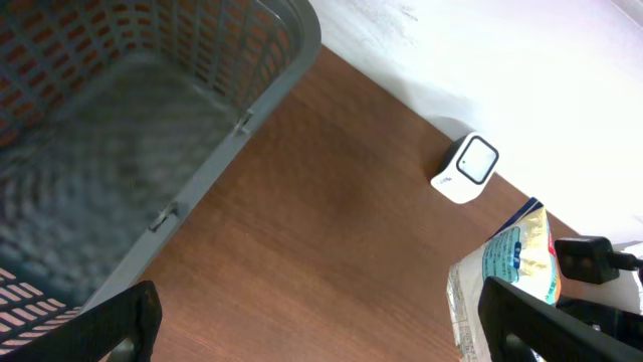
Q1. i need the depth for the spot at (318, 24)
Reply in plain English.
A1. Approximately 35.6 centimetres.

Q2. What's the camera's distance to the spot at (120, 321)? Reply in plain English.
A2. It's about 7.7 centimetres away.

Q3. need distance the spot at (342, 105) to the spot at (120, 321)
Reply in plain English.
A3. Straight line: 63.4 centimetres.

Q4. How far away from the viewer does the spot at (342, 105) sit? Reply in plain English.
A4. The camera is 67.5 centimetres from the spot at (342, 105).

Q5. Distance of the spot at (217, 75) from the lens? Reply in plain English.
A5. Around 52.0 centimetres.

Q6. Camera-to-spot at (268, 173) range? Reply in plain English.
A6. It's about 57.8 centimetres away.

